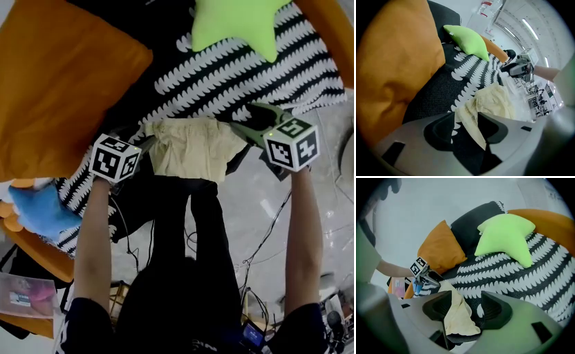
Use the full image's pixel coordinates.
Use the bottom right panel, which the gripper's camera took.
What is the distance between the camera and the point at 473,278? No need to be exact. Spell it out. Twenty-two centimetres.
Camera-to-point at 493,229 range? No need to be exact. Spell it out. Eighteen centimetres.
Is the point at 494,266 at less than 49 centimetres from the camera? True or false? True.
